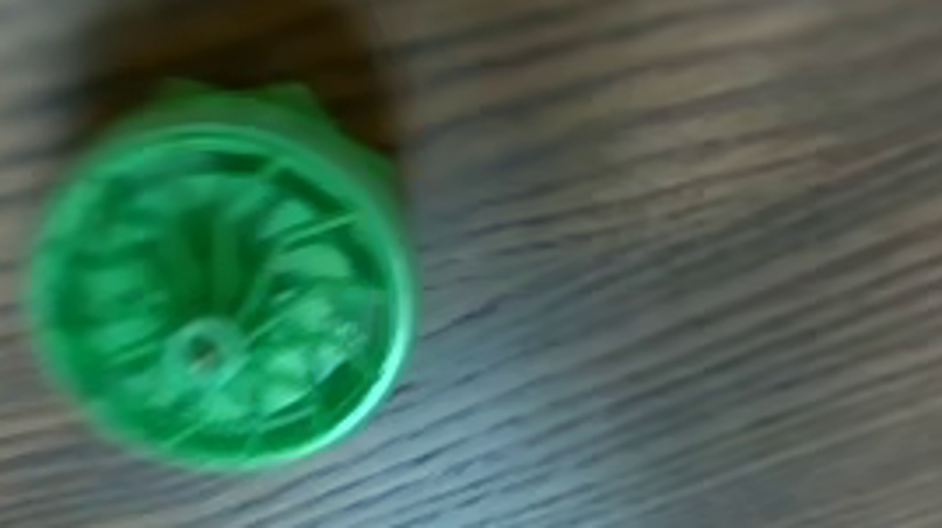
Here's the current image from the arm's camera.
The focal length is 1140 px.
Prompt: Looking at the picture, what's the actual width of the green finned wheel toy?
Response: 2.0 inches.

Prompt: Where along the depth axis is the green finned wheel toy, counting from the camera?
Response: 5.7 inches.

